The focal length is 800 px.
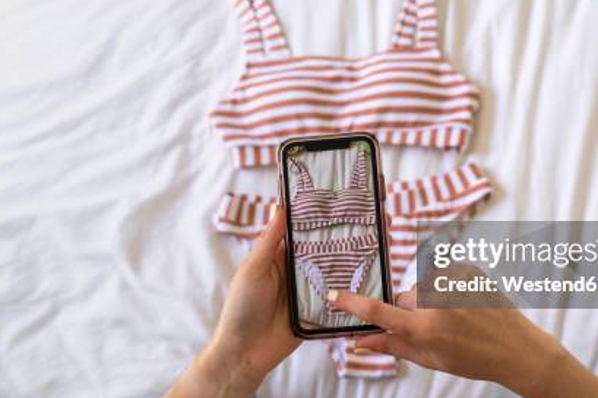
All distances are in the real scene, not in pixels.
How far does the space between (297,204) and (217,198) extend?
0.83ft

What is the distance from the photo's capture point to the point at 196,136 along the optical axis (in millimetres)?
919

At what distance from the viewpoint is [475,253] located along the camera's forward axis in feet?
2.77

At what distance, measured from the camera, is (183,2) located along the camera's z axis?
0.99 metres

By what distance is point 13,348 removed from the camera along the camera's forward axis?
83cm

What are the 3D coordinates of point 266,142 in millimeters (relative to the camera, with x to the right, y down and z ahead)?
(-36, -63, 892)

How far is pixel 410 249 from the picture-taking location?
0.85m

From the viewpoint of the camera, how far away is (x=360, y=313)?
0.60 metres

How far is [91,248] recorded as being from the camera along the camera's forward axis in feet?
2.85

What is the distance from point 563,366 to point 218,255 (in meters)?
0.38

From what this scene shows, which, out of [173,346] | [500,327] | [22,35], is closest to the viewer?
[500,327]

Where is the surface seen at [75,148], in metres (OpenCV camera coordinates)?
(-0.25, -0.06, 0.92)

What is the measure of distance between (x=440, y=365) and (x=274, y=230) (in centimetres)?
17

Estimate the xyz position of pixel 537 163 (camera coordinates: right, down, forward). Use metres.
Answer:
(0.26, -0.04, 0.86)

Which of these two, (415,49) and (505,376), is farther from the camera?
(415,49)

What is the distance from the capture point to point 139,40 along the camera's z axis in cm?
97

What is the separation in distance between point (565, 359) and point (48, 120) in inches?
24.5

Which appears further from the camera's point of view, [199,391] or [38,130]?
[38,130]

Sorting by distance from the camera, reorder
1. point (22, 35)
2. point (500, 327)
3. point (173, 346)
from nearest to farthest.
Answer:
1. point (500, 327)
2. point (173, 346)
3. point (22, 35)

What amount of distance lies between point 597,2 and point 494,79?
0.16 metres

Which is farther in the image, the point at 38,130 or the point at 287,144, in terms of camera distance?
the point at 38,130

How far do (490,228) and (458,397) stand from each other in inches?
7.0

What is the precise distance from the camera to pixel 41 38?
3.21ft
